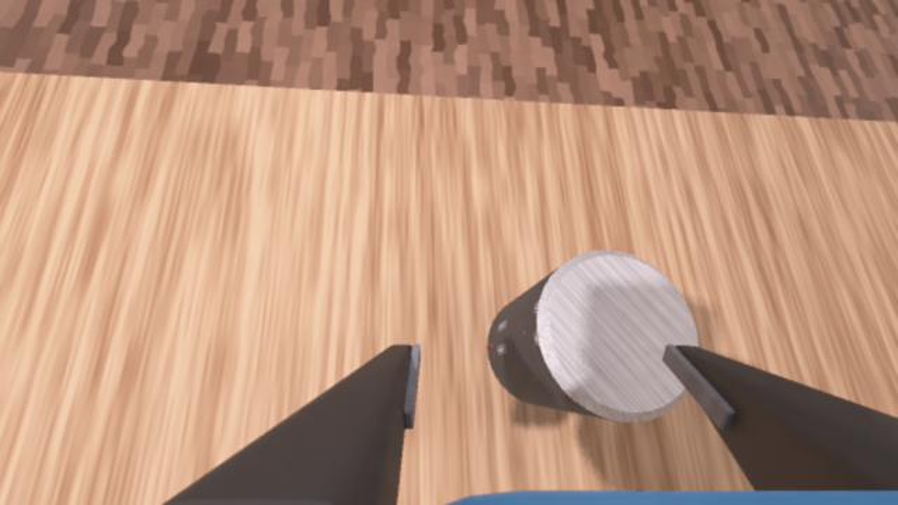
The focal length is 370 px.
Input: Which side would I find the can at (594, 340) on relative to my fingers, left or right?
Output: Compared with the jaws, the can at (594, 340) is off to the right.
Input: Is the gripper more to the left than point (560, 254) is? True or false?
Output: True.
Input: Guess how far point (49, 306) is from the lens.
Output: Point (49, 306) has a depth from the camera of 23.6 centimeters.
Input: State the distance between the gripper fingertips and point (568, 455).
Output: Distance from the claw tips to point (568, 455) is estimated at 18.0 centimeters.
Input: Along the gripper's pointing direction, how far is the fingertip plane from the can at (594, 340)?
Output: The can at (594, 340) lies ahead of the gripper tips, along the gripper axis, by 4.4 centimeters.
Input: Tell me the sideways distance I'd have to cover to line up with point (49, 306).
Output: Centering the tool tip on point (49, 306) calls for a sideways translation of 27.8 centimeters left.
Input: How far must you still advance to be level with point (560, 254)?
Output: The forward offset of point (560, 254) from the gripper's fingertips along the approach axis is 18.0 centimeters.
